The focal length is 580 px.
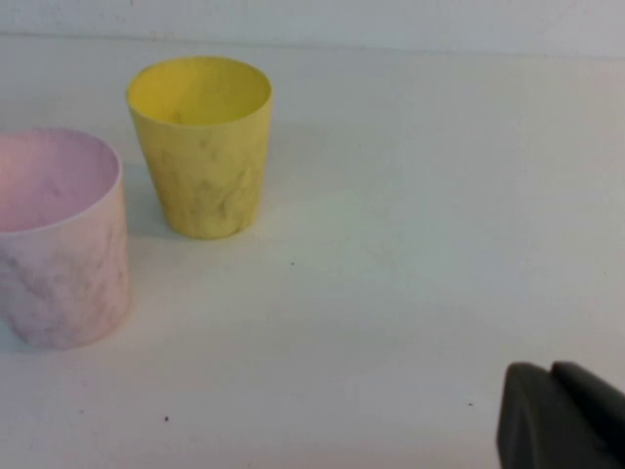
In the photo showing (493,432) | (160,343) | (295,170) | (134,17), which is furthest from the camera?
(134,17)

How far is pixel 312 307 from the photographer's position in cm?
31.8

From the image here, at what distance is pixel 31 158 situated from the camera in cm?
28.4

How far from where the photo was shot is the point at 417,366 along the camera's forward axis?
29.2 centimetres

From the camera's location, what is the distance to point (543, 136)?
0.463m

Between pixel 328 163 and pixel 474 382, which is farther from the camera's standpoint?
pixel 328 163

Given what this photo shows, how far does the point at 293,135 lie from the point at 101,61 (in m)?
0.206

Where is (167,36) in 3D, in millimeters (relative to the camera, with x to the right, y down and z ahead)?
(-132, -202, 559)

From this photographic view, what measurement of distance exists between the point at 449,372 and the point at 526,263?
4.01 inches

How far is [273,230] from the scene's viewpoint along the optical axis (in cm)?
36.5

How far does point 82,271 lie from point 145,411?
2.73 inches

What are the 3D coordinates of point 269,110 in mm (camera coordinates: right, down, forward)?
(-21, -75, 316)

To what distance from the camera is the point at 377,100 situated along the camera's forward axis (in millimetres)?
497

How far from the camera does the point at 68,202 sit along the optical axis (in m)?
0.298

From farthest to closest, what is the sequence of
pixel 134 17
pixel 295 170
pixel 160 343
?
pixel 134 17
pixel 295 170
pixel 160 343

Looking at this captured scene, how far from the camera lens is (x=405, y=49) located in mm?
571

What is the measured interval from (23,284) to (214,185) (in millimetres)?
110

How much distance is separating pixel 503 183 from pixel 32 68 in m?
0.401

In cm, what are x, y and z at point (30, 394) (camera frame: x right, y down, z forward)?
(-12.6, 6.6, 27.0)

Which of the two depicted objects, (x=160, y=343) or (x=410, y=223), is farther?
(x=410, y=223)

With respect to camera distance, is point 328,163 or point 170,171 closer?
point 170,171

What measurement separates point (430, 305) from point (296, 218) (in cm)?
10.4

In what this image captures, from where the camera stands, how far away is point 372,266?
0.345 meters
